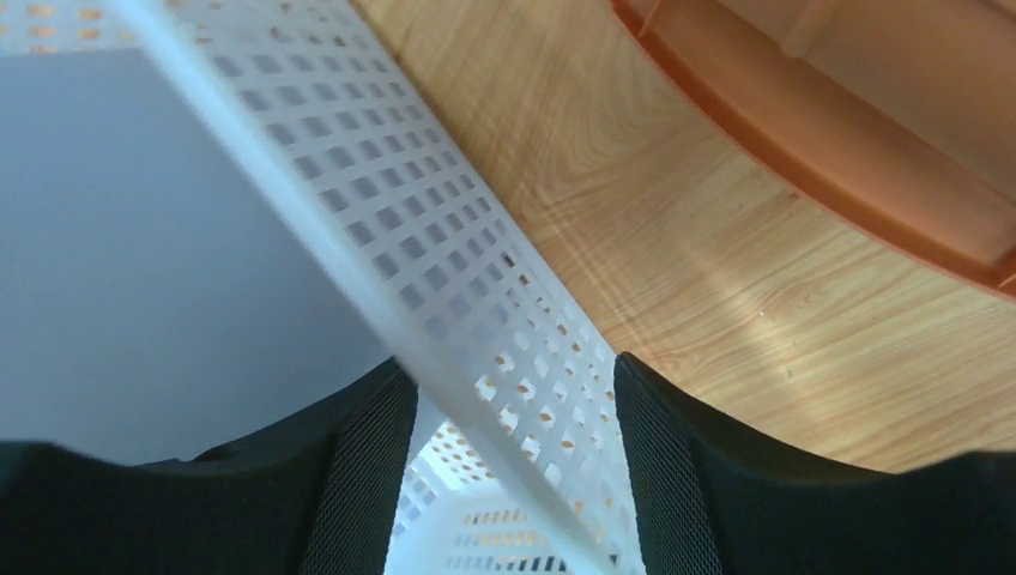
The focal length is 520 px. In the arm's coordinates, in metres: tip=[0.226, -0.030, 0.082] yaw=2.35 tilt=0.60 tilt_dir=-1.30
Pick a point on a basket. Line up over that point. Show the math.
Basket: pixel (280, 71)
Spot straight below the gripper: (514, 357)
Offset right in the image ≈ -0.066 m
Offset up in the image ≈ 0.071 m
Image right, in the arm's axes = (cos(yaw), sin(yaw)) = (cos(2.35), sin(2.35)) = (-0.703, 0.711)
Image up, in the arm's axes = (-sin(yaw), cos(yaw)) = (-0.711, -0.703)
Move = offset right × image right + offset up × image up = -0.066 × (-0.703, 0.711) + 0.071 × (-0.711, -0.703) = (-0.004, -0.097) m
Goal = tip + move = (0.226, -0.030) + (-0.004, -0.097) = (0.222, -0.127) m
Distance to move = √((-0.004)² + (-0.097)²) = 0.097 m
Lined up to begin with (within 0.02 m)? 0.097 ≥ 0.02, so no
